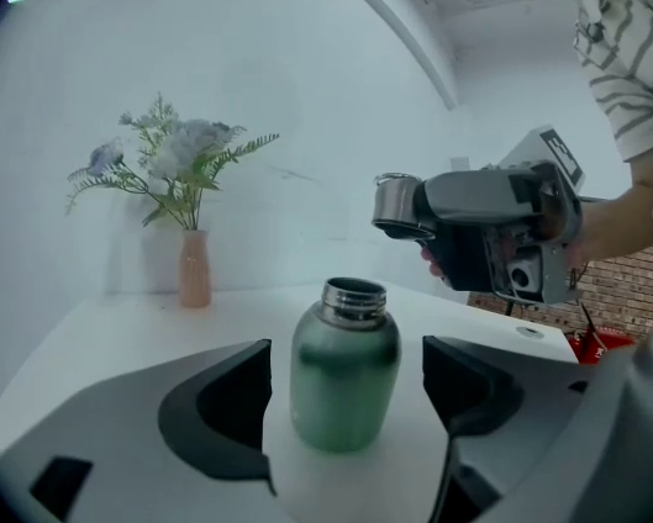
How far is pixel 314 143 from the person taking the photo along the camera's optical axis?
449mm

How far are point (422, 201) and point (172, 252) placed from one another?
411mm

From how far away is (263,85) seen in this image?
330 millimetres

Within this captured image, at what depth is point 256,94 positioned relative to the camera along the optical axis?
1.075ft

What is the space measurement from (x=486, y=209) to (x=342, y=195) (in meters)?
0.498

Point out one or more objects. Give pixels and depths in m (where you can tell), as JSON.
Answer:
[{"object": "green metal bottle", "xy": [342, 371]}, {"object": "lid", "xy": [399, 202], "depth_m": 0.102}]

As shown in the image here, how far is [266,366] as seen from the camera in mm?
74

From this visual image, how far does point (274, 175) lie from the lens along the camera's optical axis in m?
0.407

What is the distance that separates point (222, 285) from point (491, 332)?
57.0 cm

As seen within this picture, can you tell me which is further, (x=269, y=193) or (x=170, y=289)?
(x=269, y=193)

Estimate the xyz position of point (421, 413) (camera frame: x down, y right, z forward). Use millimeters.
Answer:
(142, 84, 132)

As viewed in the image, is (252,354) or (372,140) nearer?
(252,354)

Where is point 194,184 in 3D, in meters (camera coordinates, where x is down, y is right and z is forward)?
(-0.101, -0.181, 0.215)

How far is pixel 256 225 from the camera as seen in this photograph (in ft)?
1.333

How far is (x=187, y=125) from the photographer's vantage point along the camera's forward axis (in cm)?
18.6

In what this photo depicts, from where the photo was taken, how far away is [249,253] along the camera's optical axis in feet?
1.343

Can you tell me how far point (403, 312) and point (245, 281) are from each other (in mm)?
362

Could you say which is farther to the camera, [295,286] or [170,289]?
[295,286]
